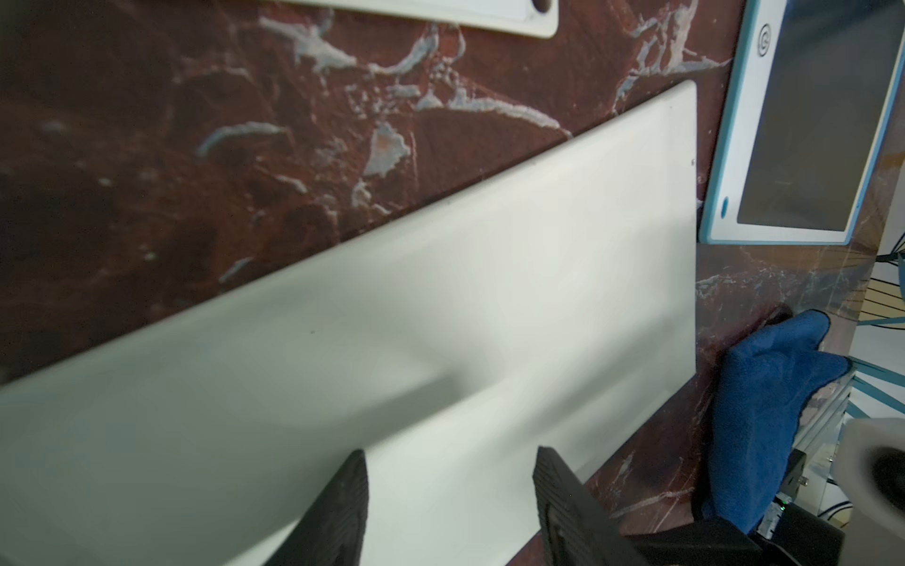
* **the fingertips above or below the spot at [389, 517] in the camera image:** above
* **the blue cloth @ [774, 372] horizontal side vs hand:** right
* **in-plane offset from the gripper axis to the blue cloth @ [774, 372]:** right: 22.7 centimeters; down: 6.5 centimeters
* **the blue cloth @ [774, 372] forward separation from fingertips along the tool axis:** 10.9 centimeters
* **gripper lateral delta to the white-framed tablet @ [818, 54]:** right: 22.0 centimeters
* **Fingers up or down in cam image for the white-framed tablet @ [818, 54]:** up
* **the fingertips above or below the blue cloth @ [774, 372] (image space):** below
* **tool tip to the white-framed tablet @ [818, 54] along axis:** 16.4 centimeters
